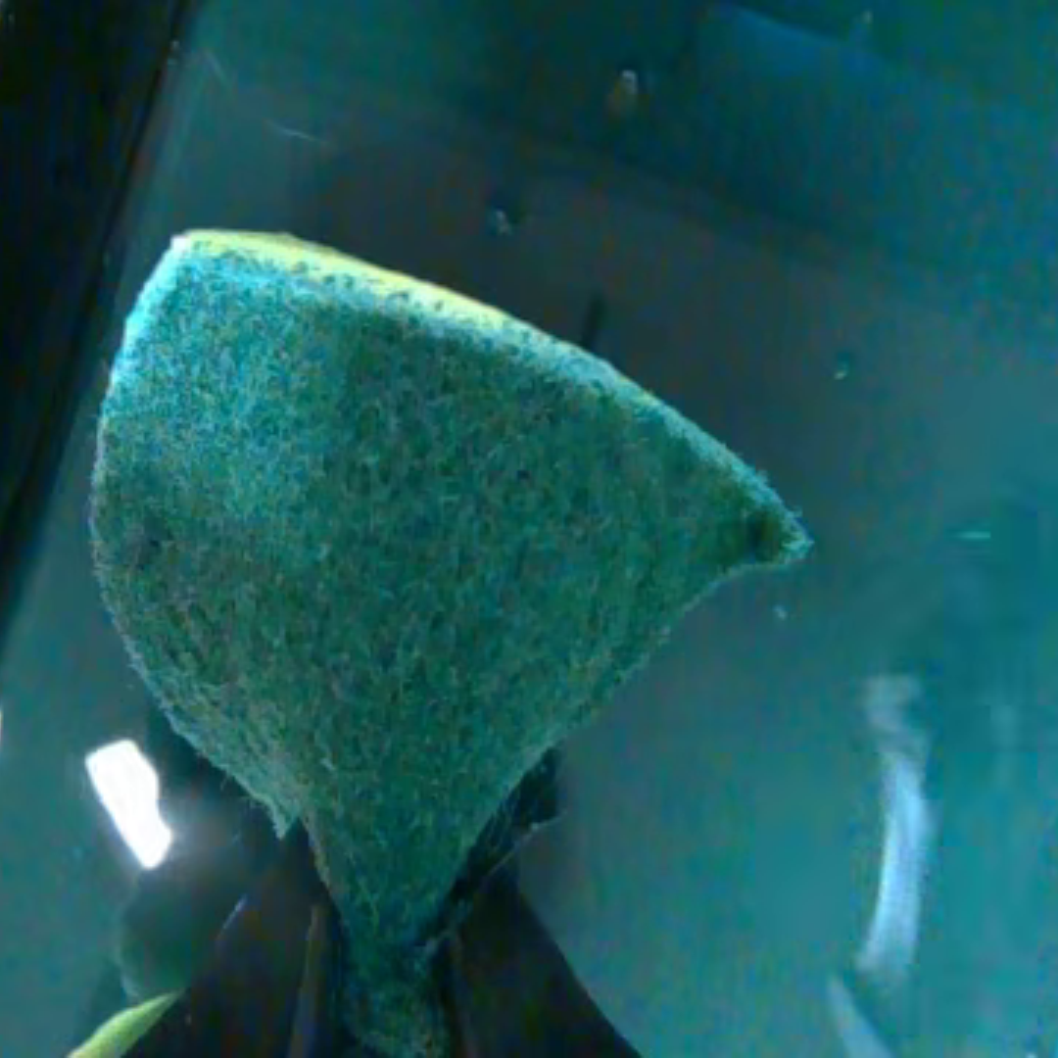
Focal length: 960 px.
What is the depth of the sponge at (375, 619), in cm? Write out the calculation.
Physical size: about 5.2 cm
Endpoints: (98, 416), (550, 748)
Size in pixels = sqrt((550 - 98)^2 + (748 - 416)^2) = 561 px
Depth = focal length * physical size / size in pixels = 960 * 5.2 / 561 = 8.9 cm
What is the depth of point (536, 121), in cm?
12.6
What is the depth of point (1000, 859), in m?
0.139
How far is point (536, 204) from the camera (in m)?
0.127
